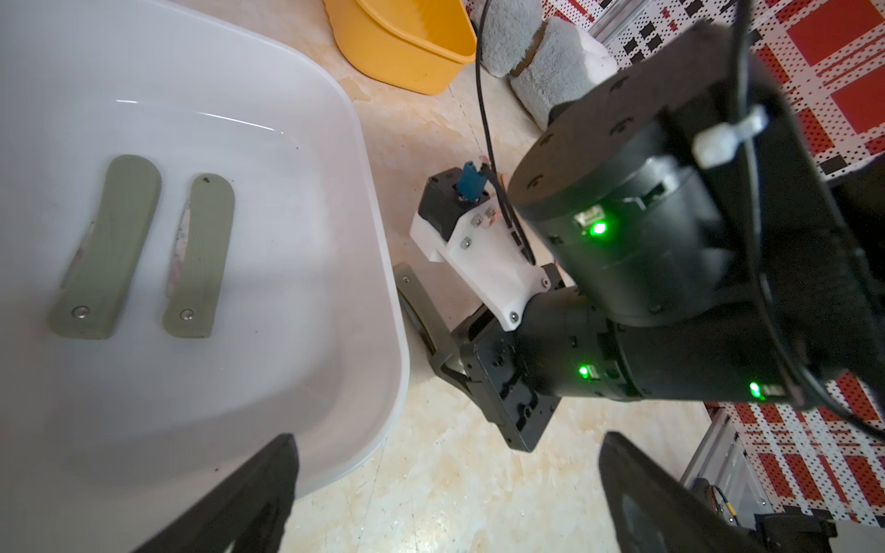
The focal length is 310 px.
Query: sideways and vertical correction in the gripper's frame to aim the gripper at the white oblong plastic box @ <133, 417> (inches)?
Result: 6.1 left / 1.6 down
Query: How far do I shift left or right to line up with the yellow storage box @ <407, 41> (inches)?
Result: 1.4 left
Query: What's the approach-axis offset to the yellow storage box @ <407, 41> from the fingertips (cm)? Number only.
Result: 29.9
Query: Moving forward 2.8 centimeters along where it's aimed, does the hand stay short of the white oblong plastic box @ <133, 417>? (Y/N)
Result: Y
